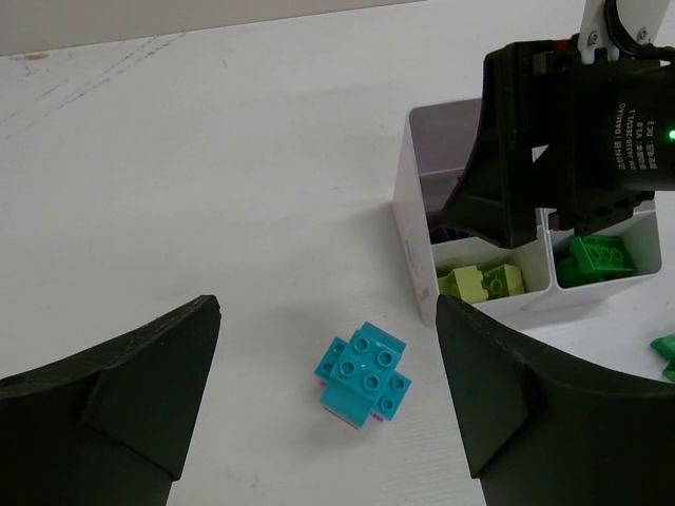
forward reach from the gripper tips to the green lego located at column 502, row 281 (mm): 127
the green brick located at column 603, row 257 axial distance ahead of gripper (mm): 134
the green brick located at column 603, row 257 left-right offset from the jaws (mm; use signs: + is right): 227
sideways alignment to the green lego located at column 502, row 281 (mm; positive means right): 147
